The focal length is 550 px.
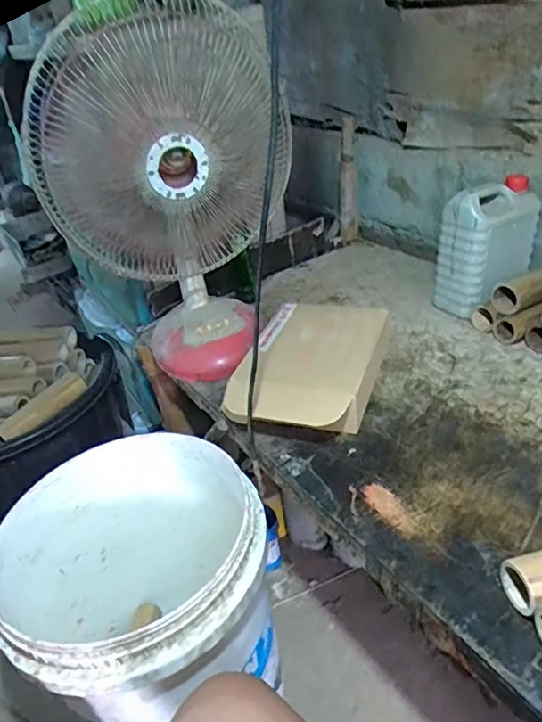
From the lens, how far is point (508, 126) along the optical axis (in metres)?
1.128

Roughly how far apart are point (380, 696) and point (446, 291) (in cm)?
77.5

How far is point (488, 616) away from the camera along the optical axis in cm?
56.7

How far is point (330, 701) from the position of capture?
1.022 m

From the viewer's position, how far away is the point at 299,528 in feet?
4.304

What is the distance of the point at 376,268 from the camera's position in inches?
51.81

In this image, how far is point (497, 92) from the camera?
1094 mm

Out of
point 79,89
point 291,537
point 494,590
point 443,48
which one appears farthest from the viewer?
point 291,537

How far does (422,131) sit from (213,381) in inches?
30.34

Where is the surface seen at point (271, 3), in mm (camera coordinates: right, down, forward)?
(1, -826, 1280)

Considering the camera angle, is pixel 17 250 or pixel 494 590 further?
pixel 17 250

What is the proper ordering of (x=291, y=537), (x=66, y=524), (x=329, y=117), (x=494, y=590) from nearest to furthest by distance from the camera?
1. (x=494, y=590)
2. (x=66, y=524)
3. (x=291, y=537)
4. (x=329, y=117)

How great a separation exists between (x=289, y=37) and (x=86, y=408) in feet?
3.414

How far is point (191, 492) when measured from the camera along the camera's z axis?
1.021 metres

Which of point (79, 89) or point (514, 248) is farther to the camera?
point (514, 248)

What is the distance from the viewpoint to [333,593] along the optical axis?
1213mm

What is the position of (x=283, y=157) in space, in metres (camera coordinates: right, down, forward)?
(0.020, -0.320, 0.867)

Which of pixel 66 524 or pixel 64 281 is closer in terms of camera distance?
pixel 66 524

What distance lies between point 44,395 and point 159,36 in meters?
0.653

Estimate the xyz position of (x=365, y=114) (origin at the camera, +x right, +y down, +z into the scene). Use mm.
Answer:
(243, -632, 1424)

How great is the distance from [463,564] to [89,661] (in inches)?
17.88

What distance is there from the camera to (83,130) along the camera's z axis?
32.40 inches

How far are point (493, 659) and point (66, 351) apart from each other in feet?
3.299
